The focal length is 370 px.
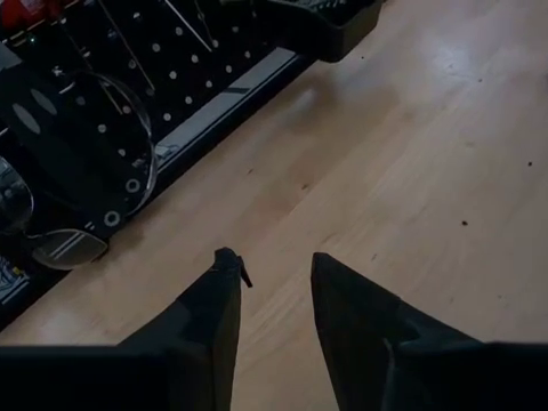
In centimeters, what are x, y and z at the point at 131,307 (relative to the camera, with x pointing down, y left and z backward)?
(8.0, 11.2, -28.1)

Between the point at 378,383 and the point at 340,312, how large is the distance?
0.02 meters

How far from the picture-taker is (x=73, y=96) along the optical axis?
337mm

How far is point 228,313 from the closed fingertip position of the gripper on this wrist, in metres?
0.04

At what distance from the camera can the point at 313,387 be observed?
0.603 feet

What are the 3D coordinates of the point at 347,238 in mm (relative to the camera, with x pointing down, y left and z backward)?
(21, -47, -246)

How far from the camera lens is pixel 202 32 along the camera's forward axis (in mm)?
403

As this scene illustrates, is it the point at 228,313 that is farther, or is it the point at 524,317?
the point at 524,317

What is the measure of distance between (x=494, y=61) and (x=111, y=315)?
0.38 metres

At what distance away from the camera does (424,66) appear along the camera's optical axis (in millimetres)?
364

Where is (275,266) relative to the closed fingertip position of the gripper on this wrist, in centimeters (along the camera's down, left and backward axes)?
(2.2, 0.0, -14.4)

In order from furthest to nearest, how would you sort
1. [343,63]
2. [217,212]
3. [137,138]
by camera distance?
[343,63]
[137,138]
[217,212]

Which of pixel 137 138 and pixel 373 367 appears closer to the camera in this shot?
pixel 373 367

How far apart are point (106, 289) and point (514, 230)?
300 mm

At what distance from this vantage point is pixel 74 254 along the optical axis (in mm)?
326

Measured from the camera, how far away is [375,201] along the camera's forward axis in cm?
26.1

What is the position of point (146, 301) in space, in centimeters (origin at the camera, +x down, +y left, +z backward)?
(7.5, 9.9, -27.9)

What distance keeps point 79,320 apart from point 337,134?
0.28 metres

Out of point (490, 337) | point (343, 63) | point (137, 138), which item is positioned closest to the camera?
point (490, 337)

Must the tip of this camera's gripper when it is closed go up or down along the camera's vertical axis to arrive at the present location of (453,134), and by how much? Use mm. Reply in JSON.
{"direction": "up", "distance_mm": 72}

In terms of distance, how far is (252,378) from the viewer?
0.20m

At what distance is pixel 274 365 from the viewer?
7.88 inches

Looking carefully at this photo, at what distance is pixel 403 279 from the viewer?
0.21m

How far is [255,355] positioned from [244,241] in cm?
9.6

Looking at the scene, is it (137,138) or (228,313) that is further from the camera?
(137,138)

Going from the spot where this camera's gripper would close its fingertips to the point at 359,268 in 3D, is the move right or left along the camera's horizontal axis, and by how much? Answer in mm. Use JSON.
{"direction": "right", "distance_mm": 50}

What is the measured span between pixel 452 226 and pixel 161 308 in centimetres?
20.2
